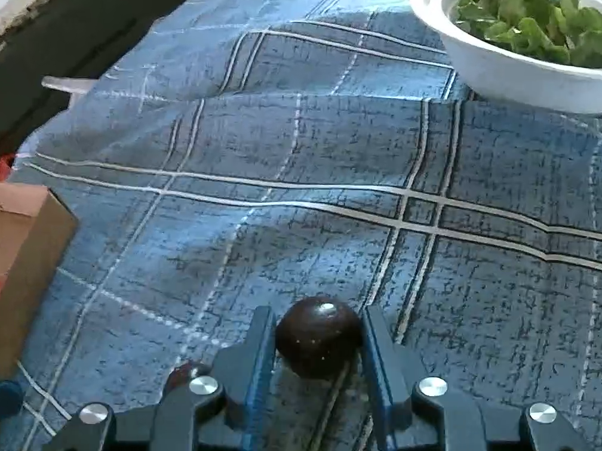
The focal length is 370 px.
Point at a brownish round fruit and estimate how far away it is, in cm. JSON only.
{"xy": [321, 332], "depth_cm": 11.5}
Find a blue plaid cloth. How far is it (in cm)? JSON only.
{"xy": [284, 144], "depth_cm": 20.0}
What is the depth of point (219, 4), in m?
0.38
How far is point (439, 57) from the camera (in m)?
0.21
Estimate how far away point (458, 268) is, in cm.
13.5
